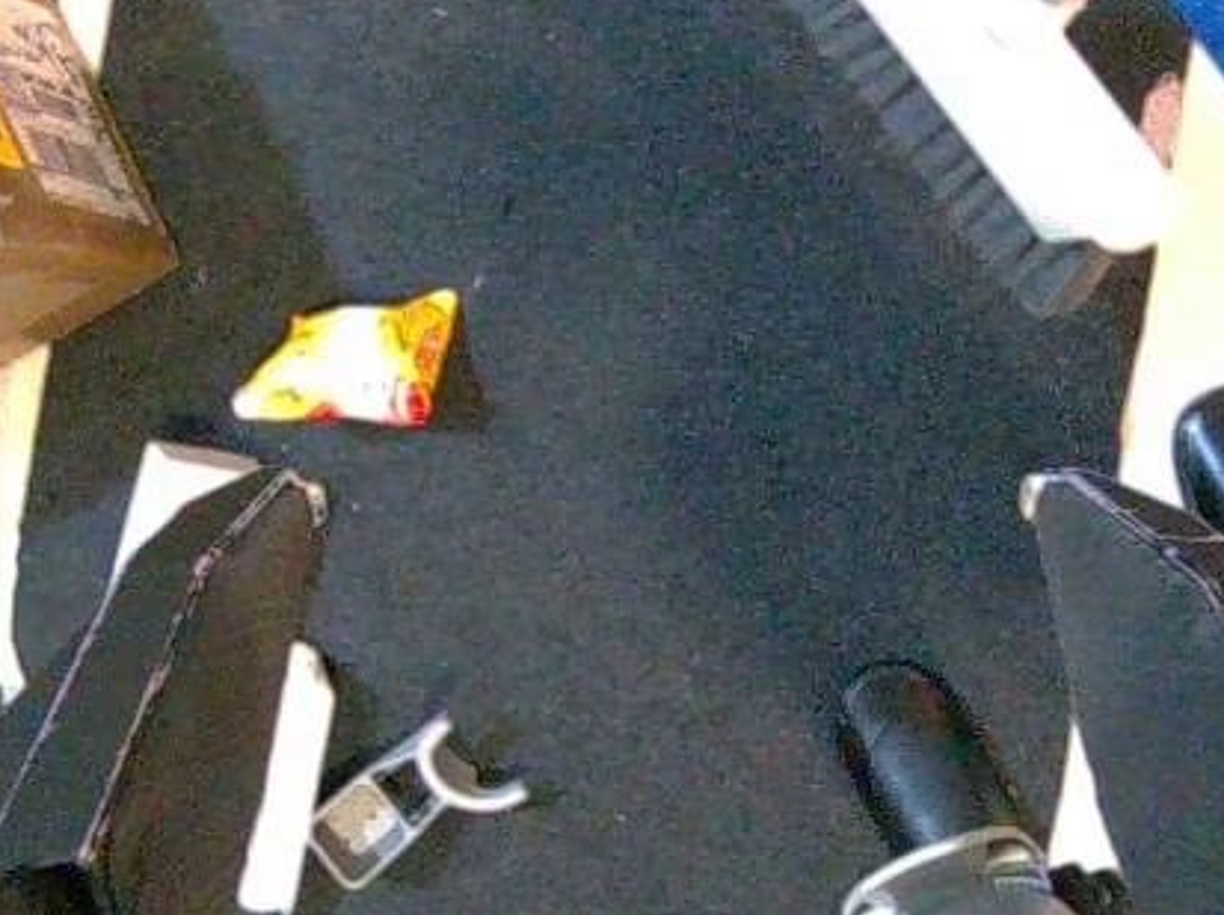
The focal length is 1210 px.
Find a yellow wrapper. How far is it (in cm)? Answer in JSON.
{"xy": [354, 365], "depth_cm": 65.1}
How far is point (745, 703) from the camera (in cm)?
65.7
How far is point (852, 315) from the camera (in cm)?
65.2
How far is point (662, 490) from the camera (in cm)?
66.6
